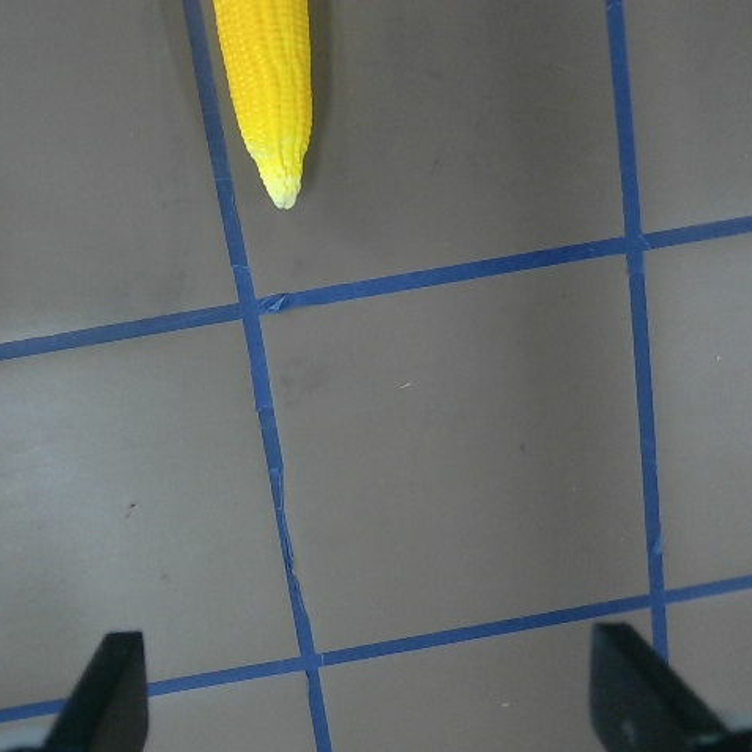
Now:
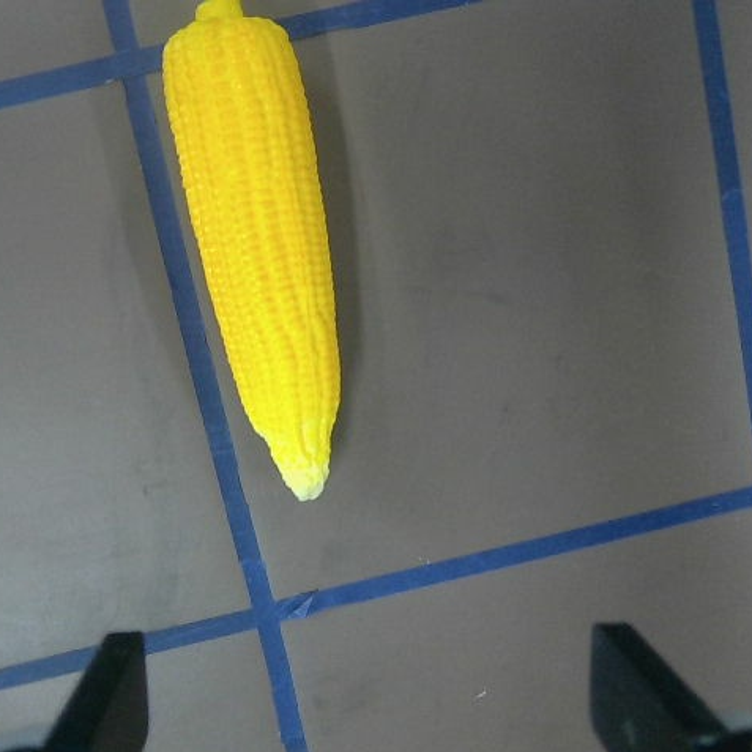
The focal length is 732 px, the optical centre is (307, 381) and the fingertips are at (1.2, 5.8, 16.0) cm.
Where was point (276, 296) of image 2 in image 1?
[268, 36]
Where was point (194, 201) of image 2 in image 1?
out of view
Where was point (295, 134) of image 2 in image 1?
out of view
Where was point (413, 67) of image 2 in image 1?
out of view
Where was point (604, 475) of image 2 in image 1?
[507, 218]
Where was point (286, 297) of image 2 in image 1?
[274, 37]
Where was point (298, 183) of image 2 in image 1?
out of view
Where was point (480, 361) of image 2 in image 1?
[418, 123]
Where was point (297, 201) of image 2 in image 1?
out of view
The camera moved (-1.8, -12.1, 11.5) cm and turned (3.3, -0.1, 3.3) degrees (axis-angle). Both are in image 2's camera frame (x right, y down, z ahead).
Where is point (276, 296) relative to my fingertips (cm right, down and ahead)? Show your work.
In image 1: (268, 36)
Lens distortion: small
Corrected for the turn = (268, 36) rotated by (-3.3, 0.1, -3.3) degrees = (252, 89)
Disparity in y = 89 − 296 = -207 px
Pixels from centre = 89 − 381 = -292 px
Depth = (focal length × move down − pixels from centre × move ahead) ÷ disparity = (732 × (-12.1) − (-292) × 11.5) ÷ (-207) = (-8857.2 − (-3358)) ÷ (-207) = -5499.2 ÷ (-207) = 26.6 cm
Right of the camera = (x − centre x) × depth ÷ focal length = (276 − 307) × 26.6 ÷ 732 = -1.1 cm
Down from the camera = (y − centre y) × depth ÷ focal length = (296 − 381) × 26.6 ÷ 732 = -3.1 cm
From the fingertips = (right, down, depth) − fingertips = (-1.1, -3.1, 26.6) − (1.2, 5.8, 16.0) = (-2.3, -8.9, 10.6) cm
Is that point where the fingertips would close? no
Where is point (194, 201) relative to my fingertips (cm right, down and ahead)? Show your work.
In image 1: out of view, so can't triangulate
Depth ≈ 27.1 cm
Right of the camera = (x − centre x) × depth ÷ focal length = (194 − 307) × 27.1 ÷ 732 = -4.2 cm
Down from the camera = (y − centre y) × depth ÷ focal length = (201 − 381) × 27.1 ÷ 732 = -6.7 cm
From the fingertips = (right, down, depth) − fingertips = (-4.2, -6.7, 27.1) − (1.2, 5.8, 16.0) = (-5.4, -12.5, 11.1) cm
Is that point where the fingertips would close? no
